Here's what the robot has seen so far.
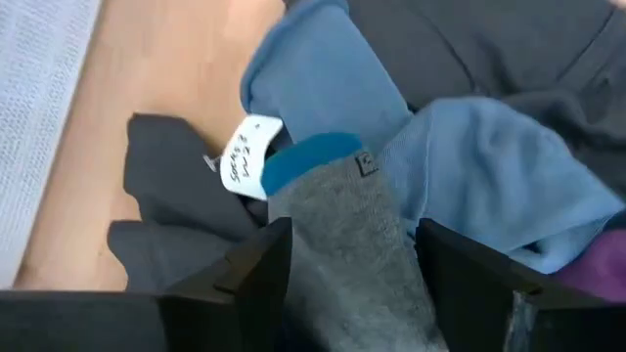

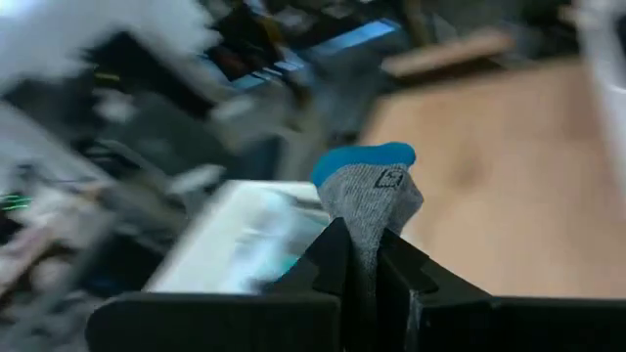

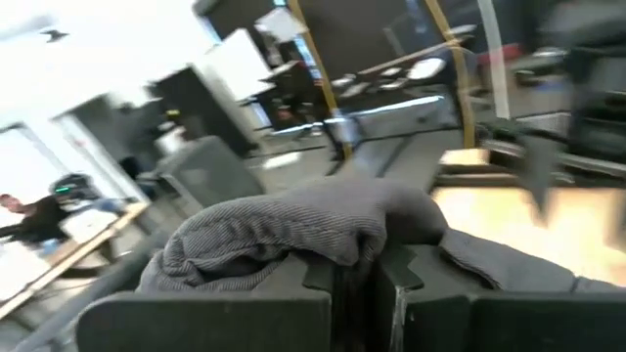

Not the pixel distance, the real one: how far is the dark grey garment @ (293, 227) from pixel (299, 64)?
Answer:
3385mm
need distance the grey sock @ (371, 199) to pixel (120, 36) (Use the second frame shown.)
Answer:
4290mm
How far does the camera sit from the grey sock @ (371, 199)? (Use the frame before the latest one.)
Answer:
98mm
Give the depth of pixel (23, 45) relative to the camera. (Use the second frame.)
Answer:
3004mm
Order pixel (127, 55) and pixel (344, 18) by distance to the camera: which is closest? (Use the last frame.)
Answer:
pixel (344, 18)
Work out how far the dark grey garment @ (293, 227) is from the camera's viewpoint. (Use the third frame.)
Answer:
88mm
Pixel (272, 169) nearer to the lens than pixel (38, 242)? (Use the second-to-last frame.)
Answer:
yes
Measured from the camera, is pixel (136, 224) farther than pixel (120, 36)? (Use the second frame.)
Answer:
no
